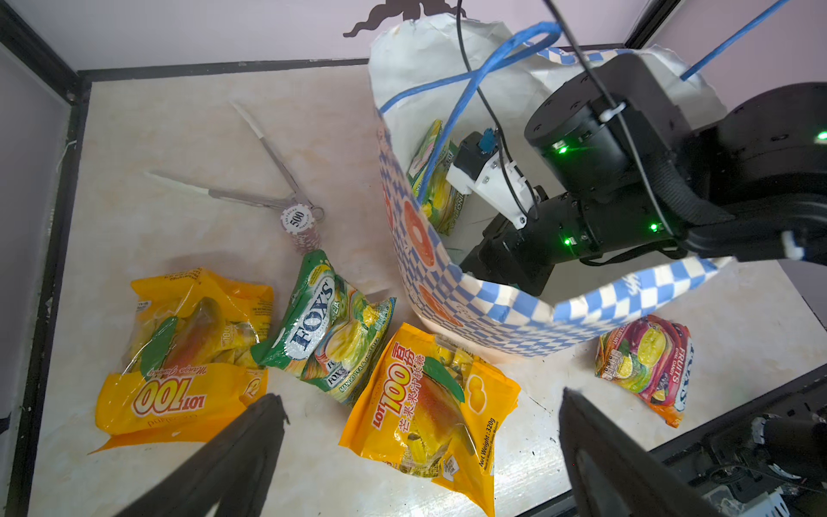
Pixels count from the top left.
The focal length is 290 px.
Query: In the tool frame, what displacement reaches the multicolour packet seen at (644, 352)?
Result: Right: 30.3 cm, down: 20.3 cm and forward: 22.2 cm
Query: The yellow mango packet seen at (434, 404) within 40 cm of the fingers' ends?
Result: Yes
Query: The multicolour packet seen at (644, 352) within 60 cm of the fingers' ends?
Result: Yes
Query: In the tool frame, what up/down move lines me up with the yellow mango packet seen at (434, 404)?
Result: Down: 18.1 cm
